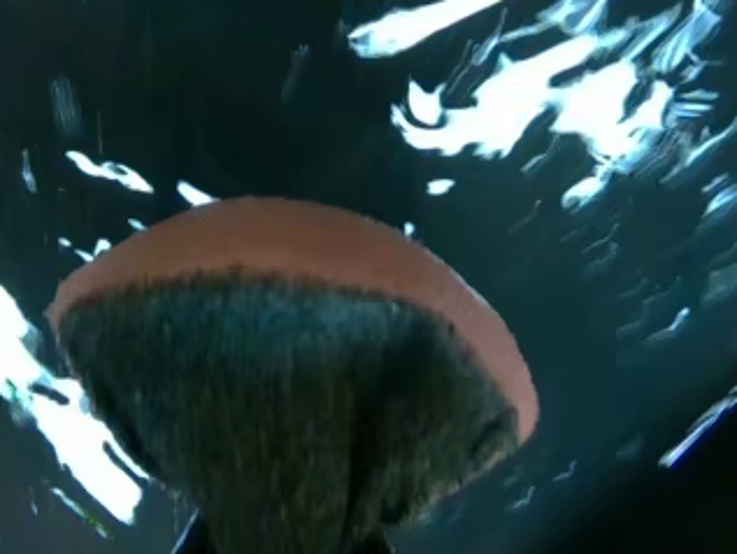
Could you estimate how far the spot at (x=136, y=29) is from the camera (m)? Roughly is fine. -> 0.13 m
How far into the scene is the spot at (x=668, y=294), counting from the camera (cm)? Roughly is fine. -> 15 cm
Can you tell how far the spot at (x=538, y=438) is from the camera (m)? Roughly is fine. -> 0.17 m
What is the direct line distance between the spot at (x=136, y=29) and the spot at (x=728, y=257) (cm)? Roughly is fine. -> 12 cm
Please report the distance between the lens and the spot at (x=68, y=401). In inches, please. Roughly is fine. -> 6 in
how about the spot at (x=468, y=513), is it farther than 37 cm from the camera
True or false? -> False
